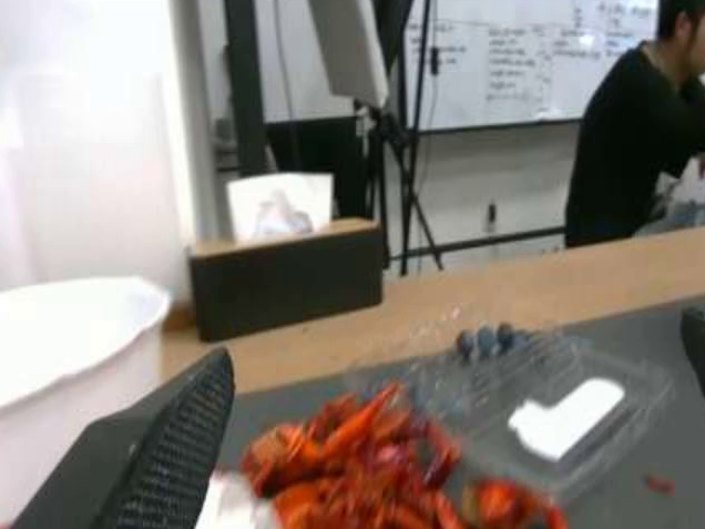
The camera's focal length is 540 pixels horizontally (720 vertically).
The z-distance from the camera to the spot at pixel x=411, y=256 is 109 in.
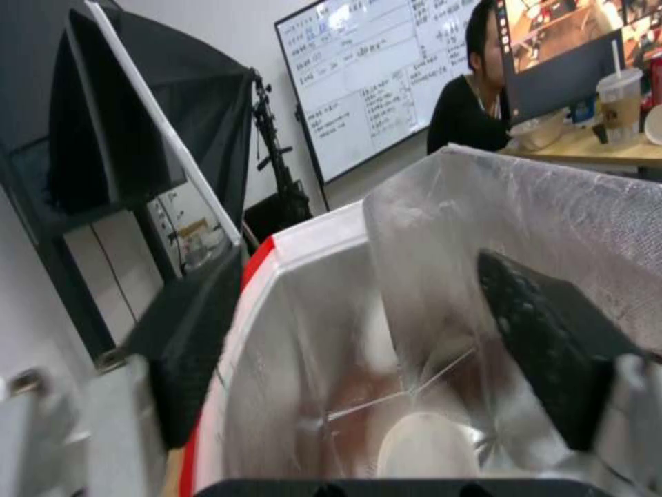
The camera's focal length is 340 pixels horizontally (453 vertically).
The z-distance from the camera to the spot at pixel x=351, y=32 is 89 in.
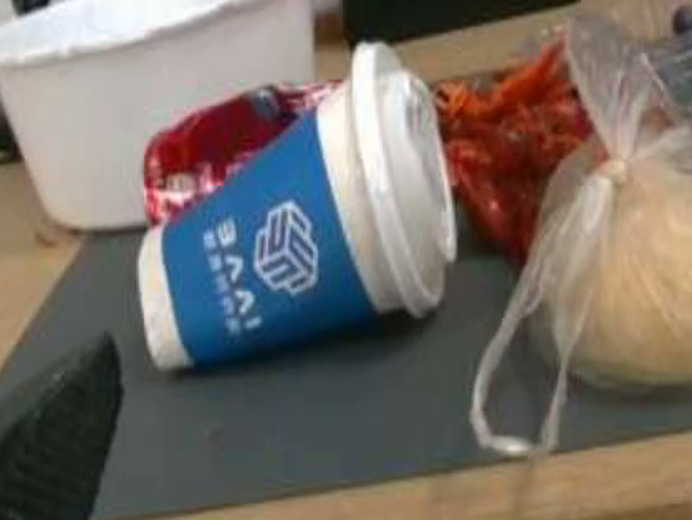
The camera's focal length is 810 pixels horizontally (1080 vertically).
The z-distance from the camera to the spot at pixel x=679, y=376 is 11 in.
